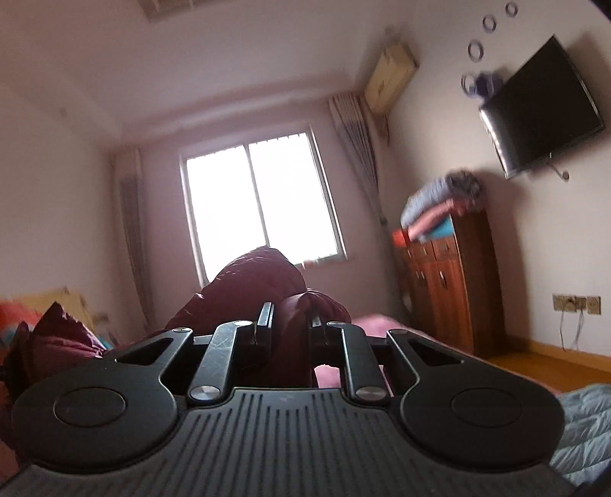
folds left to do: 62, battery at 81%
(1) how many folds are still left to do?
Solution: There are 62 folds left to do.
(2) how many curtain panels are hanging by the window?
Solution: Two panels
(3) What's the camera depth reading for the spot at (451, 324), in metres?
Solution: about 1.66 metres
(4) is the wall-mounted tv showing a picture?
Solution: No, its screen is dark.
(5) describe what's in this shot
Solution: A black gripper in front of a bunched maroon cloth in a bright room, with a window, a wooden cabinet topped with folded bedding, and a TV on the right wall.
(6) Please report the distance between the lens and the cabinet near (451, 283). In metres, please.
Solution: about 1.61 metres
